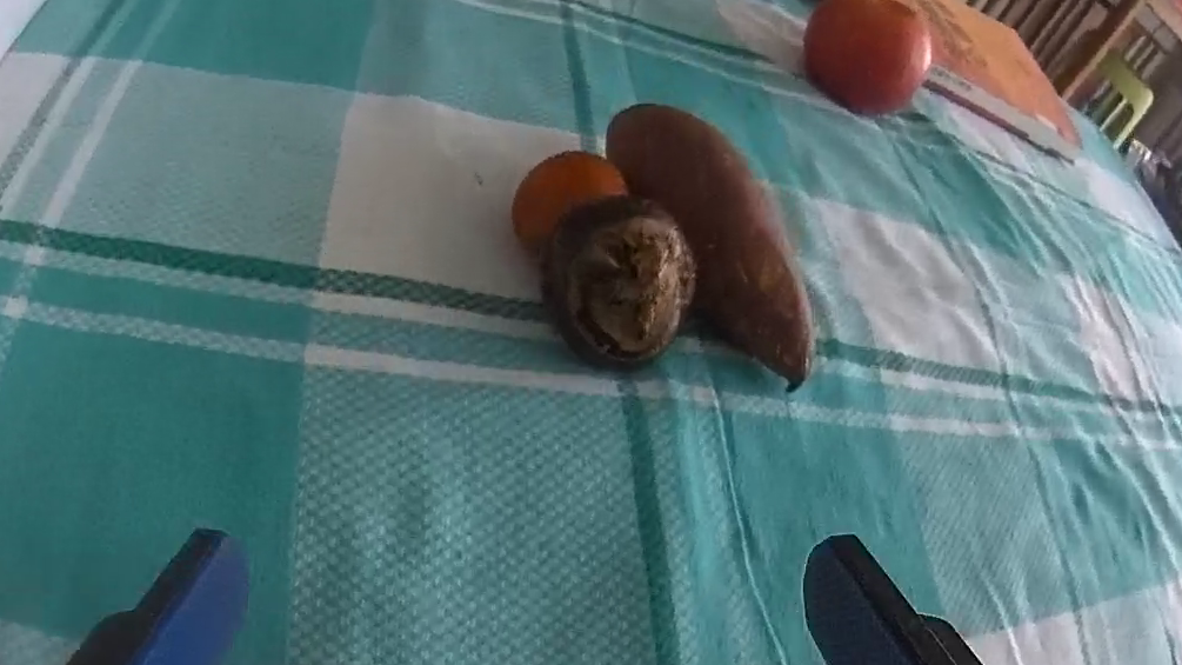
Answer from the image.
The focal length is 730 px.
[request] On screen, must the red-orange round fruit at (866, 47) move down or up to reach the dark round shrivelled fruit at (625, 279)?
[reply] down
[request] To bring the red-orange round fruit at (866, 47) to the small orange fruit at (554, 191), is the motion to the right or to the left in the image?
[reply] left
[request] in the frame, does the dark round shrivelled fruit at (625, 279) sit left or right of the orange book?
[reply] left
